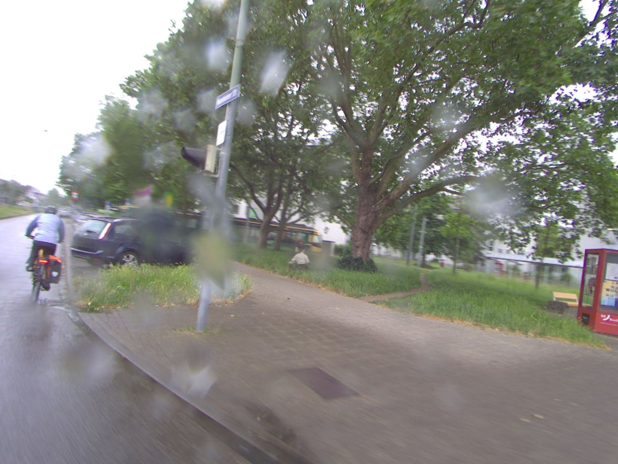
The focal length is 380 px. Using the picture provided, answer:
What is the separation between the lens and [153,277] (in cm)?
897

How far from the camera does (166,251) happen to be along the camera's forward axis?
11759 millimetres

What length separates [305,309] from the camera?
28.2ft

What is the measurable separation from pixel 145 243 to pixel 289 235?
34.4 meters

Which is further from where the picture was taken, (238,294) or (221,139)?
(238,294)

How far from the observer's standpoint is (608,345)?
8.58 meters

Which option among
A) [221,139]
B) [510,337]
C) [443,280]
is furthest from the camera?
[443,280]

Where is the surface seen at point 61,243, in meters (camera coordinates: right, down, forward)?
(-4.69, 0.20, 7.08)

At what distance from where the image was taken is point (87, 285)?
7.05m

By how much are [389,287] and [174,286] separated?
7.80m

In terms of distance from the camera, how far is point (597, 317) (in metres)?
10.3

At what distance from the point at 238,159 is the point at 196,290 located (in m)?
15.2

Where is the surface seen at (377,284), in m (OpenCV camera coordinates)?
(2.26, 1.70, 12.72)

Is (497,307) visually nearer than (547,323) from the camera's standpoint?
No

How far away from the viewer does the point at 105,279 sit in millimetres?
8173

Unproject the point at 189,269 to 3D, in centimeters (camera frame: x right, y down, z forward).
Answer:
(-341, 102, 1067)

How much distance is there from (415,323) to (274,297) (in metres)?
3.45

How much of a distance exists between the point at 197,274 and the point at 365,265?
28.3 ft

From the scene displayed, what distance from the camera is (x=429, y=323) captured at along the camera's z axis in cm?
870

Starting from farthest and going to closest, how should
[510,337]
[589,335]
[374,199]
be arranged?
[374,199] → [589,335] → [510,337]

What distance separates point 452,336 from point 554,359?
1.71 metres

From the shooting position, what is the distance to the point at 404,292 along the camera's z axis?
551 inches

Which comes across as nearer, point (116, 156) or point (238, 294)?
point (238, 294)
